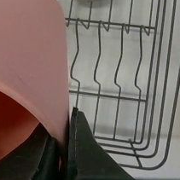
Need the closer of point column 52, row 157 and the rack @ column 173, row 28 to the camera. point column 52, row 157
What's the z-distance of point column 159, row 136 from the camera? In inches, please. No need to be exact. 20
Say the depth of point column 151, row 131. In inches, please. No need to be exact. 20
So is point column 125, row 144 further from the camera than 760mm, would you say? No
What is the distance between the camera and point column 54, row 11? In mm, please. 196
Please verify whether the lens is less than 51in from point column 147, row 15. Yes
